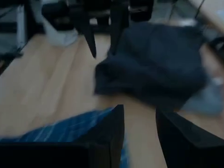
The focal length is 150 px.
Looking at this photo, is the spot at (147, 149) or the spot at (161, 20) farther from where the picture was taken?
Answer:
spot at (161, 20)
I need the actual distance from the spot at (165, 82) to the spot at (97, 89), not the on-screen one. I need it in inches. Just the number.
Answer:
7
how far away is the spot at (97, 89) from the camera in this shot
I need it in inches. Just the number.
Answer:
16
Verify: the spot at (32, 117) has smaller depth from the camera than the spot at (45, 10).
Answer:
no
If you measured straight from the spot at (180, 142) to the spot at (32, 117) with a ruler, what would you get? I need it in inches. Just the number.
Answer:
15
